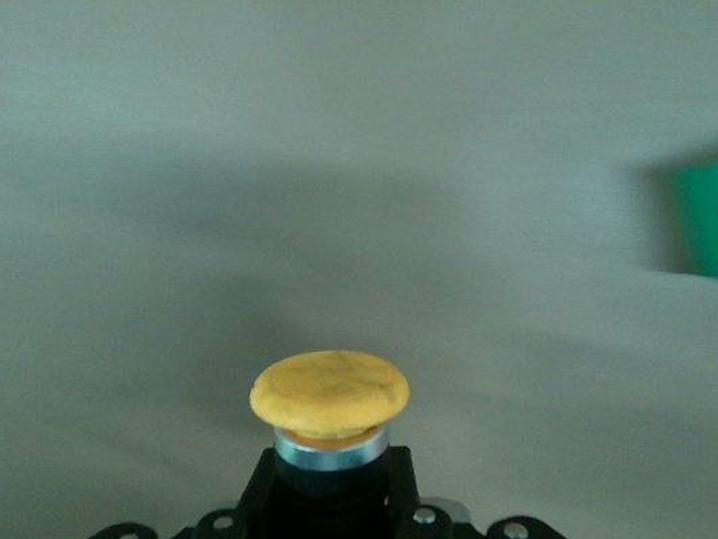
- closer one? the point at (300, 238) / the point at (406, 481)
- The point at (406, 481).
